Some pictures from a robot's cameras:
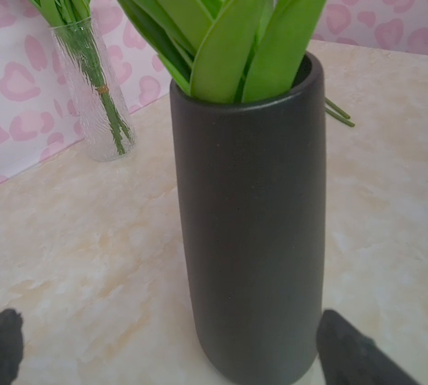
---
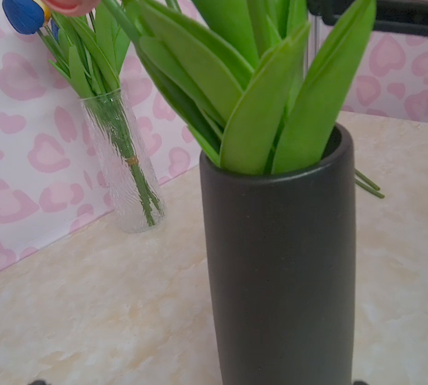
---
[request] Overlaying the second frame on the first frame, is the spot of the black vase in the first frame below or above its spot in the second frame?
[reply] above
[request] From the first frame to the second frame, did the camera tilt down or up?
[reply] up
